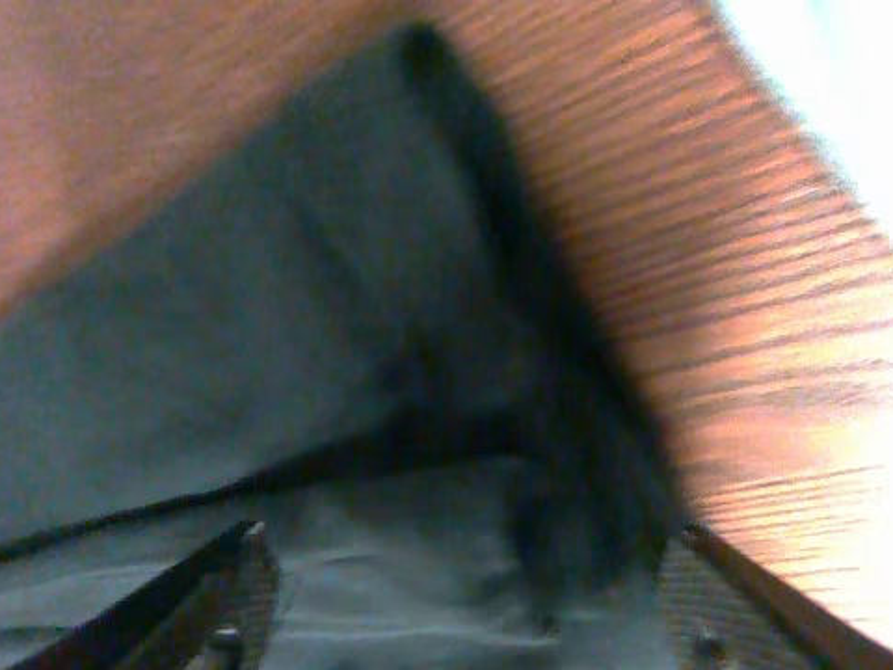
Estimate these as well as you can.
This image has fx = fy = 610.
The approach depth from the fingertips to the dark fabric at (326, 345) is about 0.033 m.
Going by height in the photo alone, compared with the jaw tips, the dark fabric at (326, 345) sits higher.
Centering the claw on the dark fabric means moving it 0.027 m left and 0.021 m up.
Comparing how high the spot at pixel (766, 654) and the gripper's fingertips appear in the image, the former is lower.
